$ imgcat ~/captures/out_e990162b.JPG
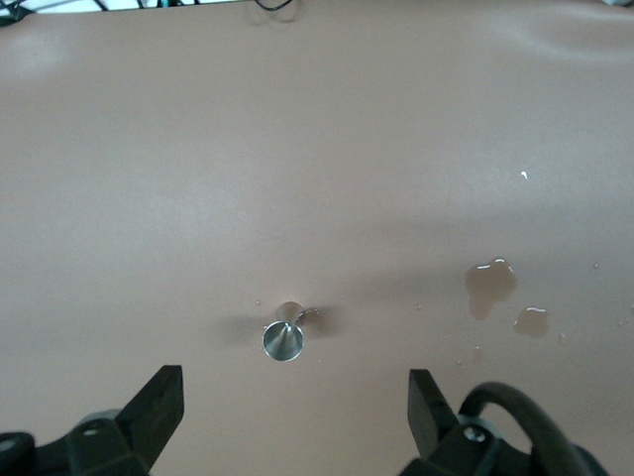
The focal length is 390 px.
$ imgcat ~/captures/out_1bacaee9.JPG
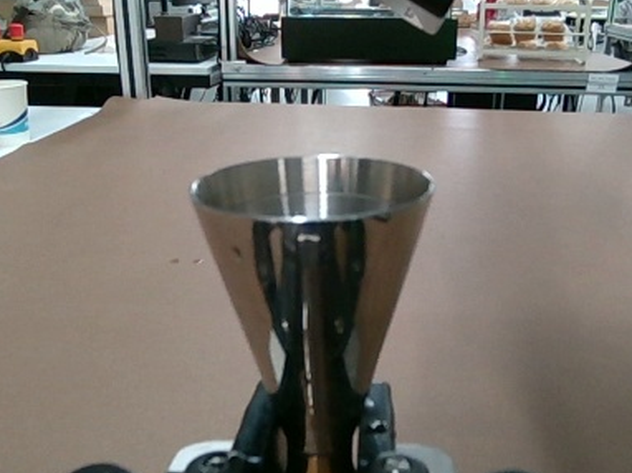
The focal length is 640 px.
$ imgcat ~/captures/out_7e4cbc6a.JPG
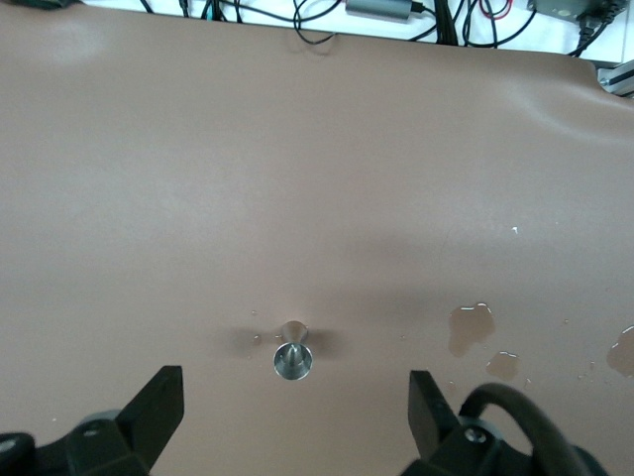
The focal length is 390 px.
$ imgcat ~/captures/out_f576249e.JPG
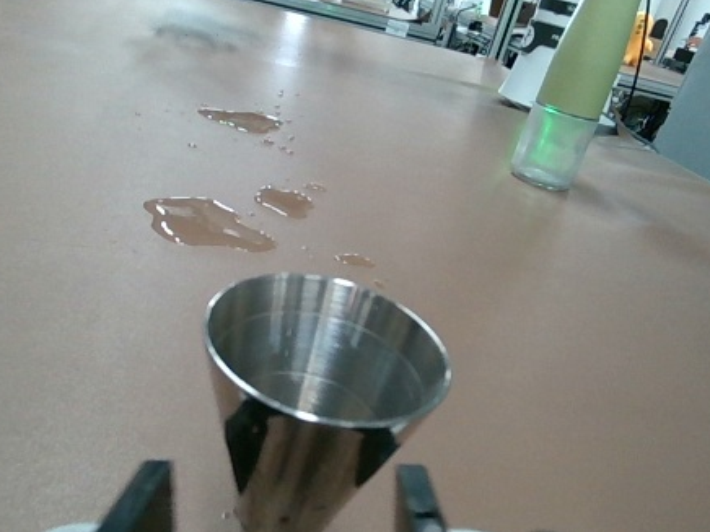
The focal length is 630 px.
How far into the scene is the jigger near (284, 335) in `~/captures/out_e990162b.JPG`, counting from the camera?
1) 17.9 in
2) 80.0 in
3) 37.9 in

1

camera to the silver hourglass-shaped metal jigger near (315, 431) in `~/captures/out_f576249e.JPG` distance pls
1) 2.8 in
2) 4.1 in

2

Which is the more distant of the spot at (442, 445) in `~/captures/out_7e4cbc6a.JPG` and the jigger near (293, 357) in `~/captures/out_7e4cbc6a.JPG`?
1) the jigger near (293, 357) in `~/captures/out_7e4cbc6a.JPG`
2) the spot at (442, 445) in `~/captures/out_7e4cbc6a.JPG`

1

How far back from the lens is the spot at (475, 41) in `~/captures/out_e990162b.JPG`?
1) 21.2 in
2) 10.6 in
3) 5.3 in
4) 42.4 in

1

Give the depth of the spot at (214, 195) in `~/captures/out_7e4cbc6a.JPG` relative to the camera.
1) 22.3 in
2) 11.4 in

1

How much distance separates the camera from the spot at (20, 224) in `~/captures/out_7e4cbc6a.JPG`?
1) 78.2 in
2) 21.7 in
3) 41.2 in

2

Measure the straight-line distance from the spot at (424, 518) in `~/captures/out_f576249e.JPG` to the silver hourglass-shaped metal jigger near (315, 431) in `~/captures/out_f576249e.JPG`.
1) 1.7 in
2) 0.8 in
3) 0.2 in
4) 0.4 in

1

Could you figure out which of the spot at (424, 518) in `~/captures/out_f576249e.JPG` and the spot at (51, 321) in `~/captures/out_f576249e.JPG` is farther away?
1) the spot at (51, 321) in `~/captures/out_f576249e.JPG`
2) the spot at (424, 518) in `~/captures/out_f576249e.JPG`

1

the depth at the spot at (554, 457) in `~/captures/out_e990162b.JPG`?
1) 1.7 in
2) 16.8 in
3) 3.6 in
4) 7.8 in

3

